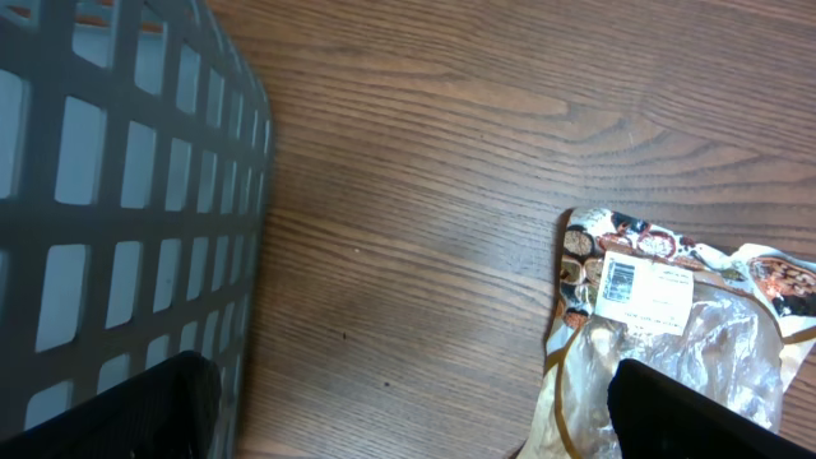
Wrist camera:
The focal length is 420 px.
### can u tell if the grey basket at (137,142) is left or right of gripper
left

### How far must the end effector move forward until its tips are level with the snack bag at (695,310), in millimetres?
approximately 126 millimetres

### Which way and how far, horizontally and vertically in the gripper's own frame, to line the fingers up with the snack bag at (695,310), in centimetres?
right: 16.8 centimetres, down: 7.6 centimetres

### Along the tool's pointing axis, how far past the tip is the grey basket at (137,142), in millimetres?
approximately 61 millimetres

